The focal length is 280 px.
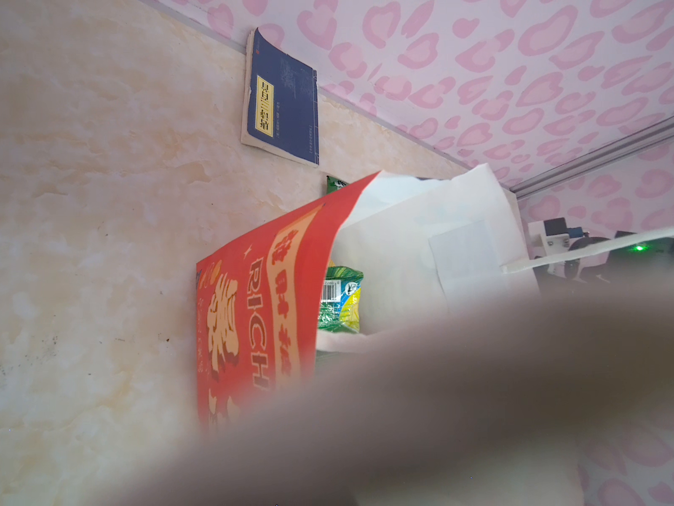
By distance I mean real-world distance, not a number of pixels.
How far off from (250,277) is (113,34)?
408mm

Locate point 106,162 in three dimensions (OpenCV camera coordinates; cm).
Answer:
(-26.2, -9.5, 28.9)

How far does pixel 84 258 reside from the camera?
25.8 centimetres

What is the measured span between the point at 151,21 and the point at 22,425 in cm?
46.5

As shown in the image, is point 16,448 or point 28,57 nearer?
point 16,448

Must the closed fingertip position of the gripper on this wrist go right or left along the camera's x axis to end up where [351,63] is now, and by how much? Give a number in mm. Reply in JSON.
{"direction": "right", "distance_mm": 35}

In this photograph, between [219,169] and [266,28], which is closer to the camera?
[219,169]

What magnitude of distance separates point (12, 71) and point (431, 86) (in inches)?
24.30

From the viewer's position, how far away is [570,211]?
32.02 inches

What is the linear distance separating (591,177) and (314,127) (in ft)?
2.418

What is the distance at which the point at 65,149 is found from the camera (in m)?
0.269

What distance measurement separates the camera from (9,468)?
19.7cm

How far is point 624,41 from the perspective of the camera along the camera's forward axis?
0.519 m

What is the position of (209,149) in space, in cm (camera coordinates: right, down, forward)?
(-17.5, -13.1, 36.5)

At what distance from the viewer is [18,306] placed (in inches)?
8.69

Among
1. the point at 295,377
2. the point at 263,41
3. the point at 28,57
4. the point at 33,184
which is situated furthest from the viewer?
the point at 263,41

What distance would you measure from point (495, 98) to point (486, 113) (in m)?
0.034

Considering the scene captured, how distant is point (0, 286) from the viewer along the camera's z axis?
0.217 m

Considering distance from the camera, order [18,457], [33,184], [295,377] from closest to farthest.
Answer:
[295,377] < [18,457] < [33,184]

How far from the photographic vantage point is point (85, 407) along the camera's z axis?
0.764 ft

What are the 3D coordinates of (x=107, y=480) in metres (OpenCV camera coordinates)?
(-0.208, 0.193, 0.231)

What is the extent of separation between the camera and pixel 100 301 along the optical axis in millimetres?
257

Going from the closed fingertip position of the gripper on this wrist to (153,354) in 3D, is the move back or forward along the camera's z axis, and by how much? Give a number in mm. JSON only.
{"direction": "forward", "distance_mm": 181}

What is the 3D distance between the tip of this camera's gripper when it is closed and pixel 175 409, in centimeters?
25.9

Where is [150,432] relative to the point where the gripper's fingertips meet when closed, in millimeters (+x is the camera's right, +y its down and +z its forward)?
(-172, 115, 164)

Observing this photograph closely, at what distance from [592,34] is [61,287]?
80.2cm

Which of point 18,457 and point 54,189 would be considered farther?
point 54,189
